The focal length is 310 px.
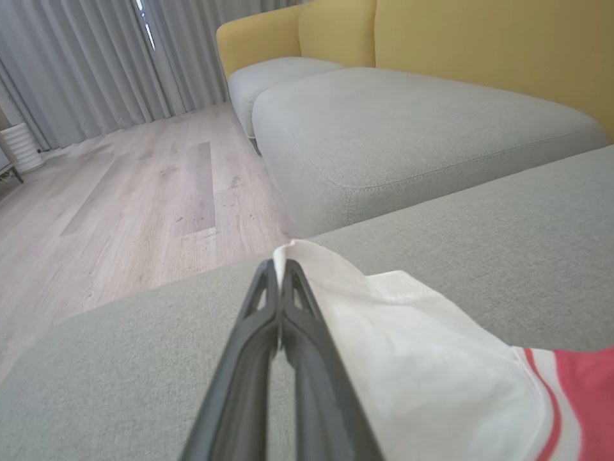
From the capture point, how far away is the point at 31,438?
20.3 cm

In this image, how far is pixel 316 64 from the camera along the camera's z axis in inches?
67.44

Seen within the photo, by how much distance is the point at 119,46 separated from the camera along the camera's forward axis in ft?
9.230

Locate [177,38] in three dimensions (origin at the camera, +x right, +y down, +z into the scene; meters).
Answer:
(-1.241, -1.851, 2.926)

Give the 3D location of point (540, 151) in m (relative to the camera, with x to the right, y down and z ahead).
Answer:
(0.401, -0.136, 0.570)

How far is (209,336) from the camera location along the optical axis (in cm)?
25.5

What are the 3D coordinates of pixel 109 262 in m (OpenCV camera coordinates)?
(-0.727, 0.116, 1.080)

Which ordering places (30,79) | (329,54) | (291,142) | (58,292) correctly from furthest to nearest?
(30,79), (329,54), (58,292), (291,142)

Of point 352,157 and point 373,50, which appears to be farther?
point 373,50

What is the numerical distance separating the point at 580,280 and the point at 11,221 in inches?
90.54

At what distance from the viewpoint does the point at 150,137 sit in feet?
8.444

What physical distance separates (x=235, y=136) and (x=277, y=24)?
93.3 centimetres

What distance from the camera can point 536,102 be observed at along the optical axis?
0.687 metres

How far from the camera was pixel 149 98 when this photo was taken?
10.171 feet

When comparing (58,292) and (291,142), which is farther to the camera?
(58,292)

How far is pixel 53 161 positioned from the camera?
8.426 feet

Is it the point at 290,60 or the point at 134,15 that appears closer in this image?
the point at 290,60

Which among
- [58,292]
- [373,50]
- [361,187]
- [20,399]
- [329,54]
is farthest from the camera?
[329,54]

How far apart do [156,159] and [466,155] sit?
196.0cm

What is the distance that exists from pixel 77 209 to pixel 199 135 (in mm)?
1058

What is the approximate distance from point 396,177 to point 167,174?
61.00 inches

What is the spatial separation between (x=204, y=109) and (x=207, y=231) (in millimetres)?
2421

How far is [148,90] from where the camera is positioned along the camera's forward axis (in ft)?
10.058
